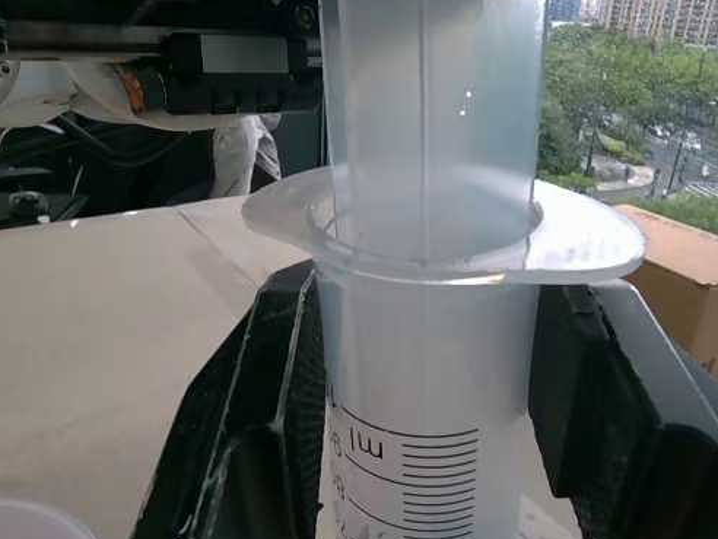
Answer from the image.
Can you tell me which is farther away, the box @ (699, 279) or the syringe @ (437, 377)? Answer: box
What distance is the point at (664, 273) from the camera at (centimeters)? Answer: 34.9
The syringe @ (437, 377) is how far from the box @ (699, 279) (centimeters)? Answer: 31.7
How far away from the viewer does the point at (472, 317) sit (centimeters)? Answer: 7.4
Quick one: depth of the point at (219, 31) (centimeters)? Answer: 10.7
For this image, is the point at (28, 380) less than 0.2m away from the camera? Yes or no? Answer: no
